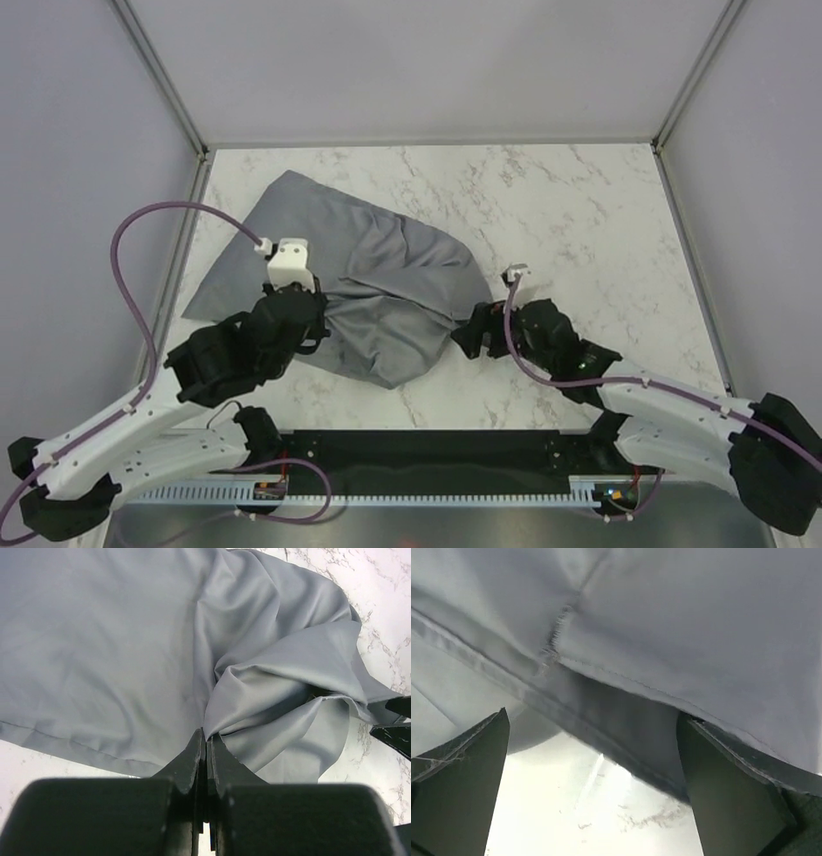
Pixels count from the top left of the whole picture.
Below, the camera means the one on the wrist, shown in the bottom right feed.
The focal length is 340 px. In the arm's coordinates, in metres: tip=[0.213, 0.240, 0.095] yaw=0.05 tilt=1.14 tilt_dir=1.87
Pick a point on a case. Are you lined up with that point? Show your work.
Case: at (580, 612)
Spot straight below the gripper: (609, 723)
Offset right in the image ≈ -0.013 m
Offset up in the image ≈ 0.059 m
Image right, in the arm's axes = (cos(yaw), sin(yaw)) = (cos(0.05), sin(0.05)) = (0.999, 0.050)
Image up, in the arm's axes = (-sin(yaw), cos(yaw)) = (-0.050, 0.999)
Move = offset right · image right + offset up · image up = -0.013 · (0.999, 0.050) + 0.059 · (-0.050, 0.999) = (-0.016, 0.058) m
Target = tip + move = (0.213, 0.240) + (-0.016, 0.058) = (0.197, 0.298) m
Distance to move = √((-0.016)² + 0.058²) = 0.060 m
Lined up (within 0.02 m)? 0.060 ≥ 0.02, so no
